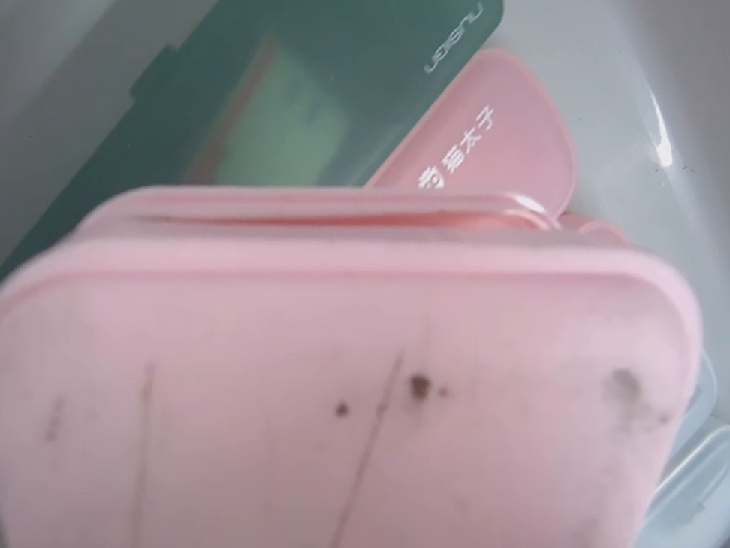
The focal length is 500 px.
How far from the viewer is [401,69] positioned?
6.64 inches

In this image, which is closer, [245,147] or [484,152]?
[245,147]

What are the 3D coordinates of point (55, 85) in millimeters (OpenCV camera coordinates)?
(-95, -53, 150)

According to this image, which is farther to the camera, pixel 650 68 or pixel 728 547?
pixel 728 547

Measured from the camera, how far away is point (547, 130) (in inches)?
7.94

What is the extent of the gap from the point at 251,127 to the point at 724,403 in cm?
30.9

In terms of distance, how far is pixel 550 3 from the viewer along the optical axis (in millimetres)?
198

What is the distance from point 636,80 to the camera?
0.22 m

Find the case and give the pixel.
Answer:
(292, 452)

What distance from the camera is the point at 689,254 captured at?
26.1 centimetres

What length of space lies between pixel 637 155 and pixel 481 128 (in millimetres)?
86

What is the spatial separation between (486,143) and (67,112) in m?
0.14

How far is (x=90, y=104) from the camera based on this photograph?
0.508 feet

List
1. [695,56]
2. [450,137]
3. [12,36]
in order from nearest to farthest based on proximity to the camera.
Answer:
[12,36] < [450,137] < [695,56]

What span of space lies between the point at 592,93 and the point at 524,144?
0.04 m

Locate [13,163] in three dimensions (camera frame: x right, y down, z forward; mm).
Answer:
(-110, -32, 151)

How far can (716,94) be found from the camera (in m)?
0.21

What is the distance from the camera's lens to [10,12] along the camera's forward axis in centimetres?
14.3
